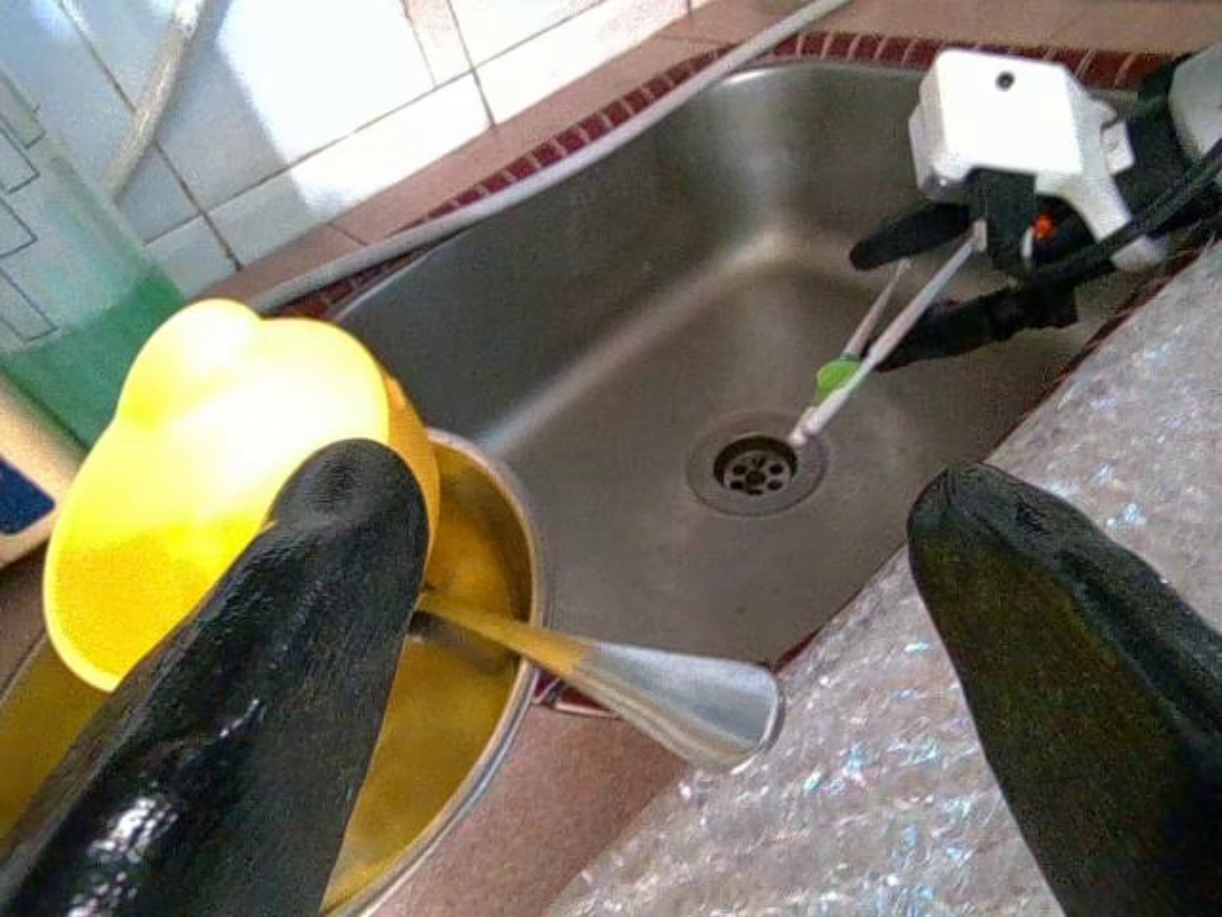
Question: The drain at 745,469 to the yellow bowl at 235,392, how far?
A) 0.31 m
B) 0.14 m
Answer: A)

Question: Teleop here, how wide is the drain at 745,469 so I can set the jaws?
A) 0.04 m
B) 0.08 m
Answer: B)

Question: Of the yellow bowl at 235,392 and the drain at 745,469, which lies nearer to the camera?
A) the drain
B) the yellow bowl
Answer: B)

